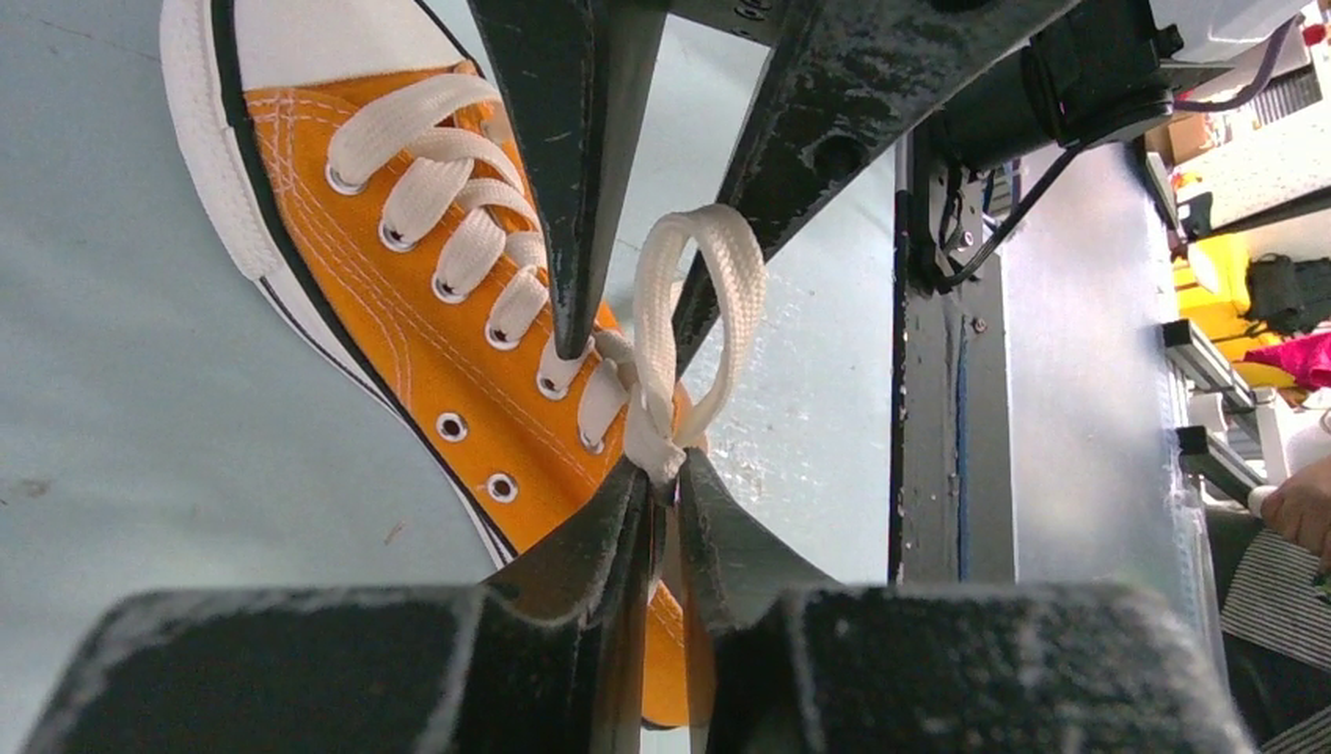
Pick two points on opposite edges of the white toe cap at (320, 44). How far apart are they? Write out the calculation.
Physical size ≈ 5.0 cm
Endpoints: (237, 44), (452, 44)
Apparent size = 452 - 237 = 215 px
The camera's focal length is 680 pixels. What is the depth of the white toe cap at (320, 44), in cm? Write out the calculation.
Distance from the camera = focal length * physical size / apparent size = 680 * 5.0 / 215 = 15.8 cm
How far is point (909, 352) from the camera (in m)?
0.39
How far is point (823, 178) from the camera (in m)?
0.10
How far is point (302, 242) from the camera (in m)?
0.16
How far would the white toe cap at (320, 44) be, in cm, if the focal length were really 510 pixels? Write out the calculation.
Distance from the camera = focal length * physical size / apparent size = 510 * 5.0 / 215 = 11.9 cm
